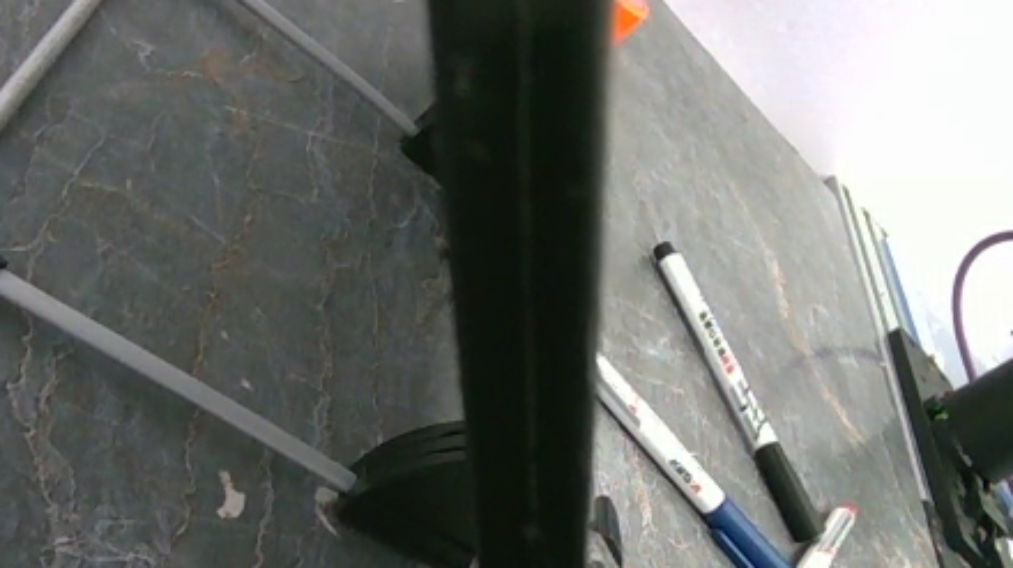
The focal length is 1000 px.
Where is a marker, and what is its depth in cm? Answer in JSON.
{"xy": [726, 373], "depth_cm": 41.3}
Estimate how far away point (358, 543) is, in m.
0.22
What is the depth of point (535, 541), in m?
0.06
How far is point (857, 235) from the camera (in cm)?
78.5
